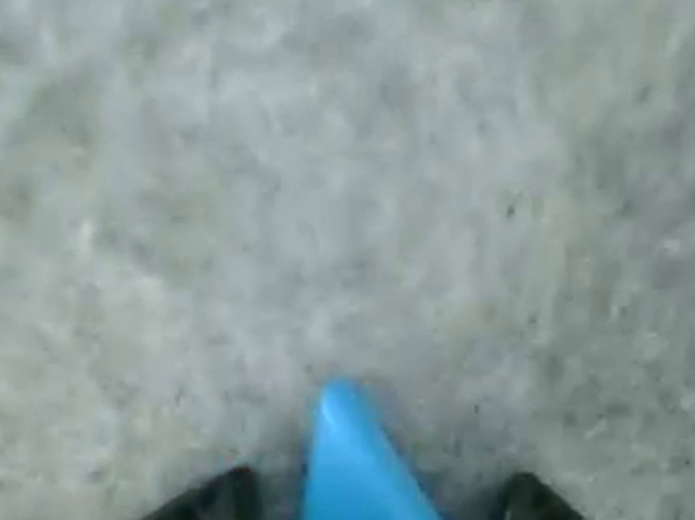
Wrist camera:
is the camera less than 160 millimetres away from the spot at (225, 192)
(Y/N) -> Y
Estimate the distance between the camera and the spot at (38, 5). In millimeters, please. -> 99 millimetres
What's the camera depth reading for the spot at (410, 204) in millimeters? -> 111 millimetres
